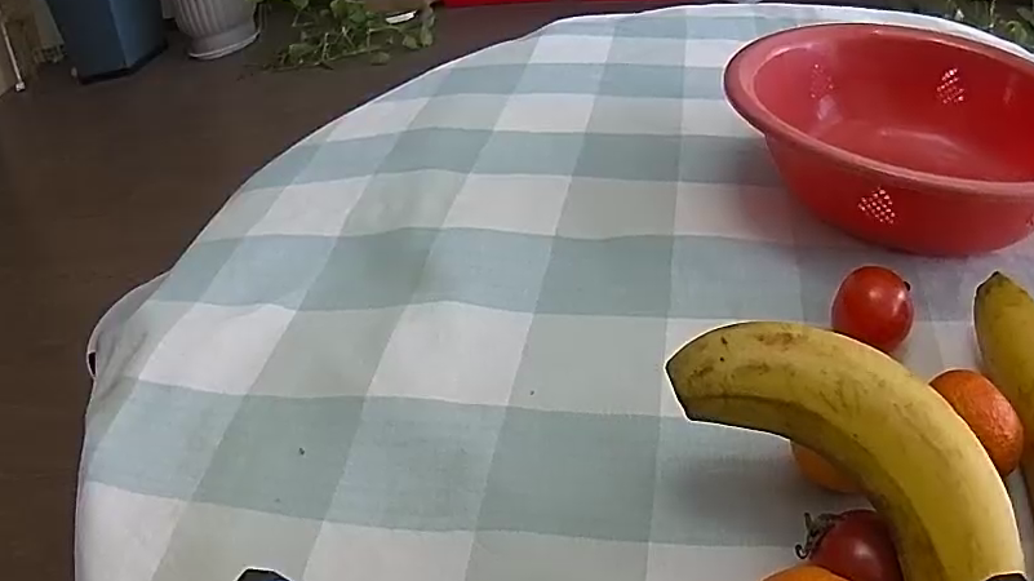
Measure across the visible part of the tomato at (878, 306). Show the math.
Real size ≈ 3.1 cm
Endpoints: (837, 289), (912, 321)
Apparent size = √((912 - 837)² + (321 - 289)²) = 82 px
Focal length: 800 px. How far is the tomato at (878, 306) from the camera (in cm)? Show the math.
Depth = focal length · real size / apparent size = 800 · 3.1 / 82 = 30.2 cm
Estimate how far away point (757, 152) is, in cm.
42.1
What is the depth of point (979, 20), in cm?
176.3
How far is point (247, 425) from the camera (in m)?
0.276
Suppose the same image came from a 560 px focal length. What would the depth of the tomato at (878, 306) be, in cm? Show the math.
Depth = focal length · real size / apparent size = 560 · 3.1 / 82 = 21.2 cm
